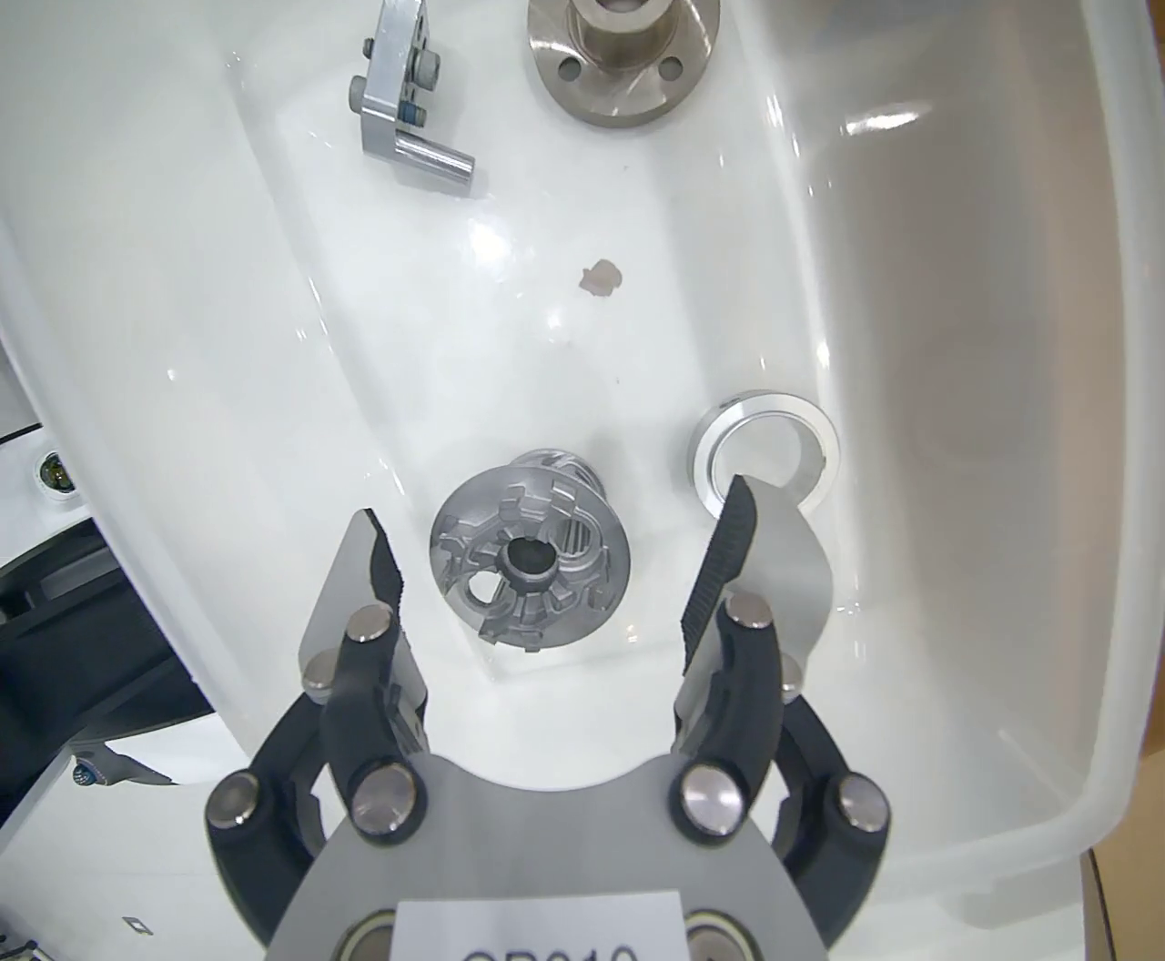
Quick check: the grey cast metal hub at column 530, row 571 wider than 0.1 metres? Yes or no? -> no
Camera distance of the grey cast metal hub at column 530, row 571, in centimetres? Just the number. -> 13.1
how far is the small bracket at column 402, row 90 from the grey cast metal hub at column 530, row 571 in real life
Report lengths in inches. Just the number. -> 5.9
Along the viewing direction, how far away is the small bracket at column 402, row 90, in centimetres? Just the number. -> 12.3
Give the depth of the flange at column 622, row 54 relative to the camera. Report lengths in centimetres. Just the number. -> 11.9
